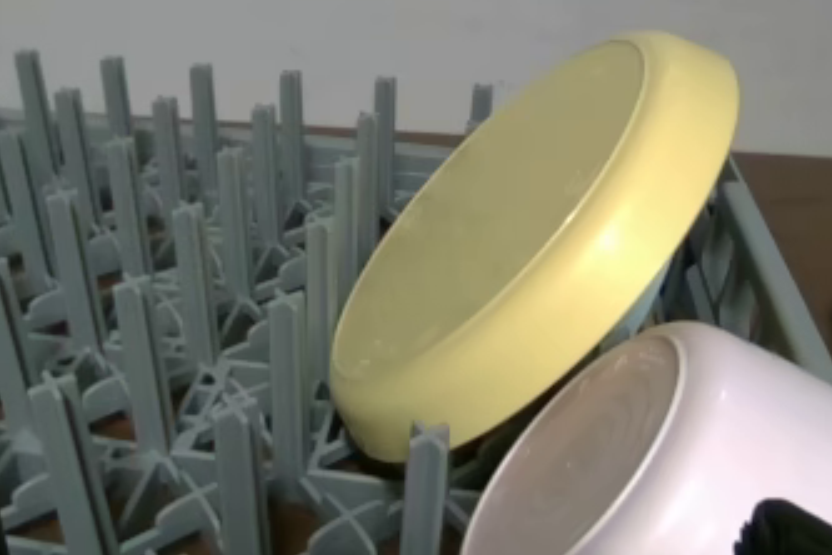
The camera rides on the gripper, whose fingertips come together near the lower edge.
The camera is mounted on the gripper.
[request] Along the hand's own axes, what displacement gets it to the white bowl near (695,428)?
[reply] Move the gripper 67 millimetres right, 34 millimetres down and 63 millimetres forward.
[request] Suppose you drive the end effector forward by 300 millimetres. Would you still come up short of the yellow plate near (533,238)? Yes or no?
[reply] No.
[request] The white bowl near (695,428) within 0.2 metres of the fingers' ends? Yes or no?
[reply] Yes.
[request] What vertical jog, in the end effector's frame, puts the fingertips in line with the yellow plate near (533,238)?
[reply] It's 24 millimetres down.
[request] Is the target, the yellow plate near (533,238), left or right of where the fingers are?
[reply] From what I can see, right.
